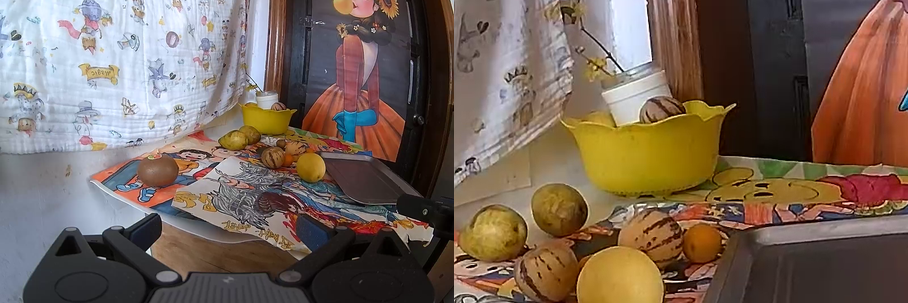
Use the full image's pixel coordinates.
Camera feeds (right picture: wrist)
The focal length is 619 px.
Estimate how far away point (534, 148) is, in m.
0.779
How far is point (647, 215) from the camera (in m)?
0.491
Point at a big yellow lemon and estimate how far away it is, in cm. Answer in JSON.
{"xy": [619, 291], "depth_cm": 36.9}
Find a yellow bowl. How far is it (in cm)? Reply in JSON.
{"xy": [646, 159], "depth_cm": 71.2}
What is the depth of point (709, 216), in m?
0.617
